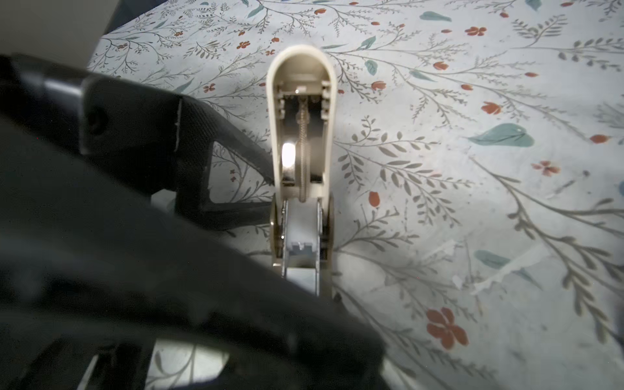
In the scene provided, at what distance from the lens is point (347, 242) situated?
115mm

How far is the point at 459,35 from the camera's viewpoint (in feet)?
0.649

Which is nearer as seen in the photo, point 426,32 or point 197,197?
point 197,197

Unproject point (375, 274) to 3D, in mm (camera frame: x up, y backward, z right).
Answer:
(-38, -105, 36)

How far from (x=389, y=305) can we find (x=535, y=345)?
0.052 metres

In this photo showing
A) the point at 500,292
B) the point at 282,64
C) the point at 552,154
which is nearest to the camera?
the point at 282,64

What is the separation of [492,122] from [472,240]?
0.083m

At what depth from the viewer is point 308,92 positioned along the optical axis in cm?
7.6

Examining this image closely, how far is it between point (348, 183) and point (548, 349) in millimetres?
101

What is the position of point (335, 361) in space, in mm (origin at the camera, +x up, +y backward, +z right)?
(-35, -47, 8)

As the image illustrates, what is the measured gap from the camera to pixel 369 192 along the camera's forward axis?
12.9 cm

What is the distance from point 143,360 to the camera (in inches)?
3.88

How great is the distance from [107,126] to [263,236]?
82 millimetres

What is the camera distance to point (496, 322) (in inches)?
3.47

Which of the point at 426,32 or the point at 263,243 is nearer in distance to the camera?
the point at 263,243

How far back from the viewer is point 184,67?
254mm

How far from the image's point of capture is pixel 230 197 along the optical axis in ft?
0.471

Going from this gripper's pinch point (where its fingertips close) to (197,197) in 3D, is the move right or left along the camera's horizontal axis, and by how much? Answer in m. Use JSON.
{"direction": "left", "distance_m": 0.053}

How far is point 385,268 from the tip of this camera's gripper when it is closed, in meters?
0.046

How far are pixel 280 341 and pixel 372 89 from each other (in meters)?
0.184

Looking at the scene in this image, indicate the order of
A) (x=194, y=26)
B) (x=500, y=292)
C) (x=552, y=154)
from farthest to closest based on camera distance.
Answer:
(x=194, y=26), (x=552, y=154), (x=500, y=292)

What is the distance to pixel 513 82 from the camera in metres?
0.156

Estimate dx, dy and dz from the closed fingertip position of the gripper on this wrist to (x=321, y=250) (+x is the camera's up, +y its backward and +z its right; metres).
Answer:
(0.026, -0.001, 0.010)

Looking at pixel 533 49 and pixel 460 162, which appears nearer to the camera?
pixel 460 162

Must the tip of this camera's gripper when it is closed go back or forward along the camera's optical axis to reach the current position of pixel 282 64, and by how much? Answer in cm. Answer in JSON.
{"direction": "back", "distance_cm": 2.2}

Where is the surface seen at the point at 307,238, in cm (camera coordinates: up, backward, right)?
(-1.9, -9.4, 0.3)
